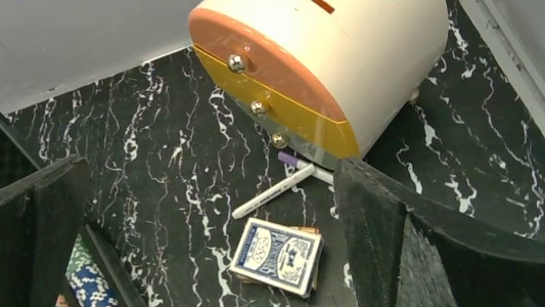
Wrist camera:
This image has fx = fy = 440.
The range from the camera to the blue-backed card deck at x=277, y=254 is 490 mm.
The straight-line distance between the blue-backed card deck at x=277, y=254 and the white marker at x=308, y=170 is 118 mm.
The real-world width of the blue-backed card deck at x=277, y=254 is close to 90 mm.
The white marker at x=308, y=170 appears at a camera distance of 558 mm.
